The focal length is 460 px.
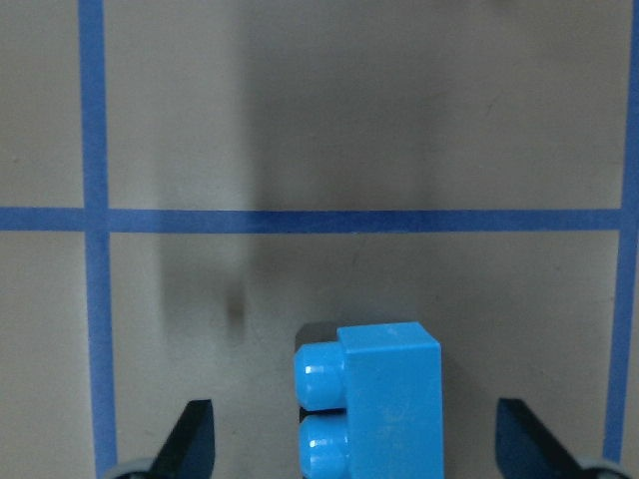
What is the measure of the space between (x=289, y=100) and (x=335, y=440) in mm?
140

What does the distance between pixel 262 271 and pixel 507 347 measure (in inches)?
4.65

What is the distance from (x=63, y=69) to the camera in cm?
18.4

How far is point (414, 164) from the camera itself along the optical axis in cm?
20.0

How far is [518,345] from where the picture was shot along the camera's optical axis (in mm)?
214

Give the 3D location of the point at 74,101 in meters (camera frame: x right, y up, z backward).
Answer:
(-0.099, 0.056, -0.185)

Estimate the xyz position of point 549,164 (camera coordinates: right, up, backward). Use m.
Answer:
(0.101, 0.034, -0.206)

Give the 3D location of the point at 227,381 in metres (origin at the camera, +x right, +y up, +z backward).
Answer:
(-0.042, -0.062, -0.204)

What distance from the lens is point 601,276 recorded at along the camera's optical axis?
8.46 inches

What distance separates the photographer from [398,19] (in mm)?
193

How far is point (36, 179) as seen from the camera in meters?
0.187

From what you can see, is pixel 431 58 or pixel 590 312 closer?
pixel 431 58

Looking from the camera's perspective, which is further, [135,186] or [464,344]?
[464,344]

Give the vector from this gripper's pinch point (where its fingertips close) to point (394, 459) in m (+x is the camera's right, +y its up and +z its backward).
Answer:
(0.016, -0.028, -0.021)

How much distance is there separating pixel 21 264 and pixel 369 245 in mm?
145

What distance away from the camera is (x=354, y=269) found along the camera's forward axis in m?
0.203

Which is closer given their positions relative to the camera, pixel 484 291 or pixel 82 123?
pixel 82 123

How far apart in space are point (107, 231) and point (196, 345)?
61 mm

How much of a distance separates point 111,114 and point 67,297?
78 mm

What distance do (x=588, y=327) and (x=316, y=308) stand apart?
0.129 metres

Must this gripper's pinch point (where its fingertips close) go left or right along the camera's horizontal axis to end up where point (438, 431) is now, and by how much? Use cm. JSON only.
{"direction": "right", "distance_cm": 3.3}

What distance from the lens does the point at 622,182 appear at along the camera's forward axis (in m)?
0.211

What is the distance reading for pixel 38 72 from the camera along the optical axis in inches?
7.20

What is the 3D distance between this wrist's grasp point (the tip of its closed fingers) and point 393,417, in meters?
0.026

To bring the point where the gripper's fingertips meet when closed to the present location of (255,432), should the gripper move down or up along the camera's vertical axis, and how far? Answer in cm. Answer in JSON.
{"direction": "down", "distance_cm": 2.9}
